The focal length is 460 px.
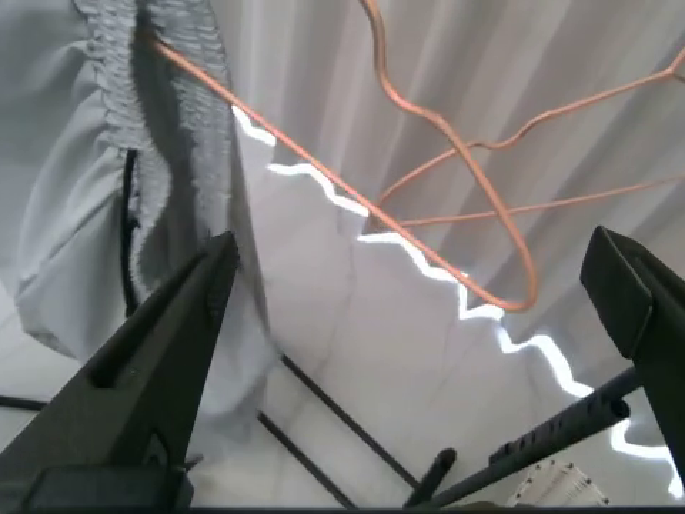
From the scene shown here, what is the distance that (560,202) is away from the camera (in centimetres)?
106.1

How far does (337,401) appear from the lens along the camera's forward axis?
3.943 ft

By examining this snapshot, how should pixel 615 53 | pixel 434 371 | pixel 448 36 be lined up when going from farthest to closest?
pixel 434 371
pixel 448 36
pixel 615 53

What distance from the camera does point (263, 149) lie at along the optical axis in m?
1.67

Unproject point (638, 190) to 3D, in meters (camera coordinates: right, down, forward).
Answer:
(0.630, -0.142, 0.933)

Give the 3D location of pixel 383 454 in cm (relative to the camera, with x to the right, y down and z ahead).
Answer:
(10.1, 48.9, 113.2)

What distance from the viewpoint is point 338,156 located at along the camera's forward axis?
5.094 feet

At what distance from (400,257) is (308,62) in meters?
0.66

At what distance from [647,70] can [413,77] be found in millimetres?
551

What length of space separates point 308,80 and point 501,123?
2.077 feet

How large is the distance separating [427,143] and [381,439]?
794mm

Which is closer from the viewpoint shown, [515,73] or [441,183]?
[515,73]

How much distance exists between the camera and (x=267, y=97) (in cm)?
152.2

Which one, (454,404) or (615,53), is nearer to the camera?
(615,53)

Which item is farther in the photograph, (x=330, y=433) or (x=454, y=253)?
(x=454, y=253)

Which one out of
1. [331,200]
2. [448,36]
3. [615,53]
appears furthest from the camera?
[331,200]

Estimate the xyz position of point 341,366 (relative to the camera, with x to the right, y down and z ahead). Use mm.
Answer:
(-2, 298, 1263)

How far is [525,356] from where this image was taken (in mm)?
1352

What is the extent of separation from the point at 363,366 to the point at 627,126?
2.818ft

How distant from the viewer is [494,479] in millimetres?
692

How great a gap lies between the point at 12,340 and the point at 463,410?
3.643 ft

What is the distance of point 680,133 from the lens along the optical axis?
0.83m

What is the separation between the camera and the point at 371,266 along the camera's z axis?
4.808ft
